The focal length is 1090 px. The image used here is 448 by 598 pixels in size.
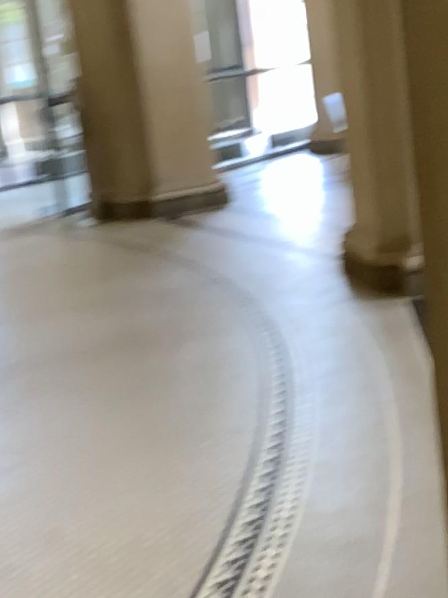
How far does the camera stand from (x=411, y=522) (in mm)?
3202

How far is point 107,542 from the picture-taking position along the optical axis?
340 centimetres

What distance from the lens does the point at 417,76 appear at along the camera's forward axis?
1589mm

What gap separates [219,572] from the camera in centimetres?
310

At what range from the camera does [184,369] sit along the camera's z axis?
5.00 meters

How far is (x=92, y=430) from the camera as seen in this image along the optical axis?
14.5 ft

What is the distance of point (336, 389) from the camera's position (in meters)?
4.47
